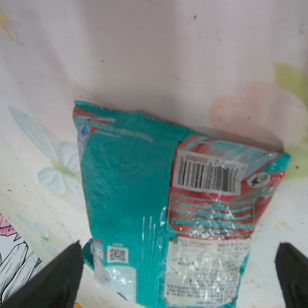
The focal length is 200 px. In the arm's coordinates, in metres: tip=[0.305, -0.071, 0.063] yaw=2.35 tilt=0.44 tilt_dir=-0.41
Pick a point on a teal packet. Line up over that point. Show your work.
Teal packet: at (168, 198)
Spot straight below the gripper: (188, 226)
Error right in the image ≈ -0.013 m
Error up in the image ≈ 0.013 m
Image right, in the arm's axes = (cos(yaw), sin(yaw)) = (cos(2.35), sin(2.35)) = (-0.703, 0.711)
Image up, in the arm's axes = (-sin(yaw), cos(yaw)) = (-0.711, -0.703)
Move = error right × image right + error up × image up = -0.013 × (-0.703, 0.711) + 0.013 × (-0.711, -0.703) = (0.000, -0.018) m
Goal = tip + move = (0.305, -0.071) + (0.000, -0.018) = (0.305, -0.089) m
Length of the move = √(0.000² + (-0.018)²) = 0.018 m
Lined up already (within 0.02 m)? 0.018 < 0.02, so yes
